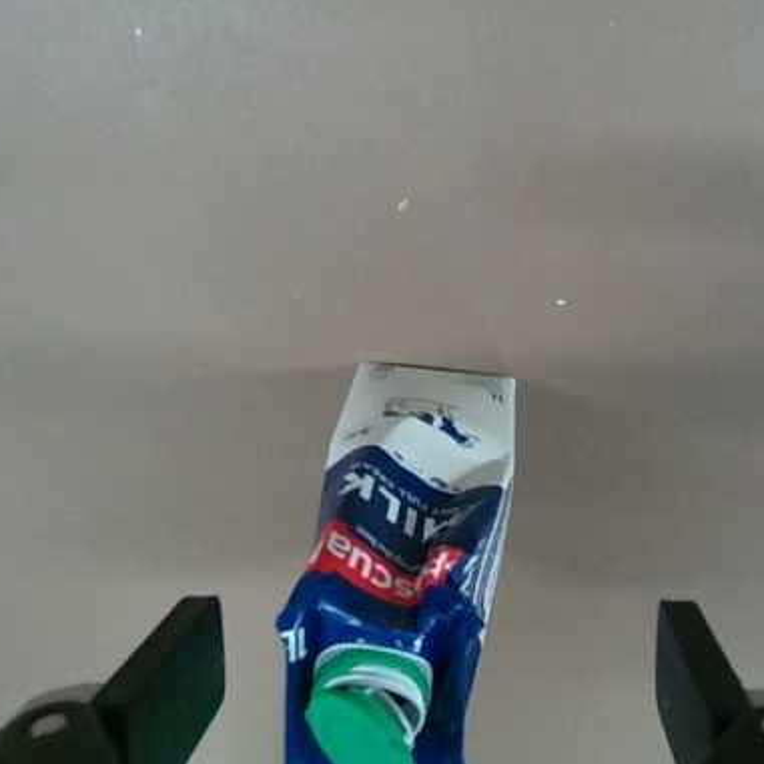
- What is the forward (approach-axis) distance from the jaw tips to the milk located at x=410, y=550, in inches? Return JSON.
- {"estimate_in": 2.9}
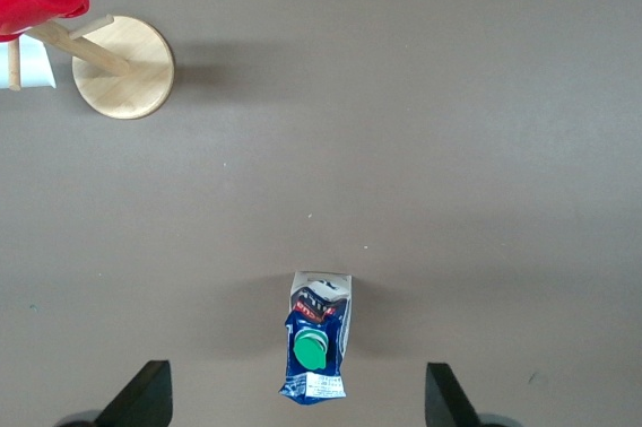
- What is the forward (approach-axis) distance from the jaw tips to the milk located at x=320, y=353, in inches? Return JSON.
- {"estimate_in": 8.7}
